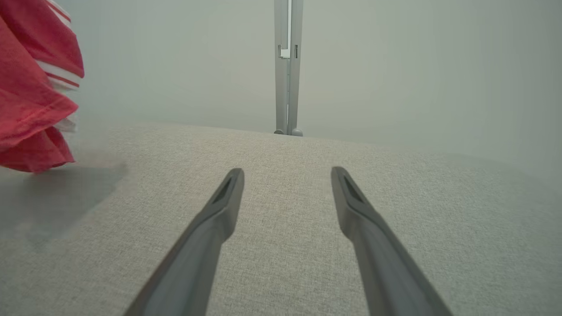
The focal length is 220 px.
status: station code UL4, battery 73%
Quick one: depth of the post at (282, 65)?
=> The post at (282, 65) sits about 26.2 in away.
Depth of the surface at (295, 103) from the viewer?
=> It's about 28.7 in away.
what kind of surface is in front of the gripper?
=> it's a flat, pale greyish surface with a fine speckled texture.
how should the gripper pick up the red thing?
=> pinch a fold gently and lift slowly
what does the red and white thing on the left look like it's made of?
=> it looks like some kind of fabric.
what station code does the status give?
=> ul4, written as UL4
